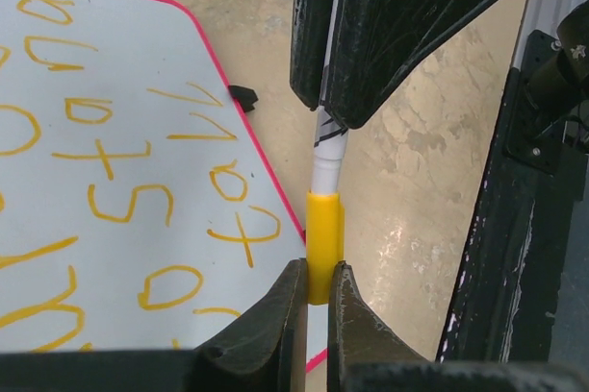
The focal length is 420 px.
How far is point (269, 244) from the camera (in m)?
0.335
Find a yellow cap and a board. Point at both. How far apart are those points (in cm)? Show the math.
Yellow cap: pixel (323, 206), depth: about 13.6 cm
Board: pixel (116, 233), depth: about 25.0 cm
Gap in the image plane: about 13.3 cm
Depth gap = 25.0 - 13.6 = 11.4 cm
Distance = sqrt(gap in the image plane^2 + depth gap^2) = sqrt(13.3^2 + 11.4^2) = 17.5 cm
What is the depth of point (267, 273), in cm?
31.9
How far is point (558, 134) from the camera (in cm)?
50.0
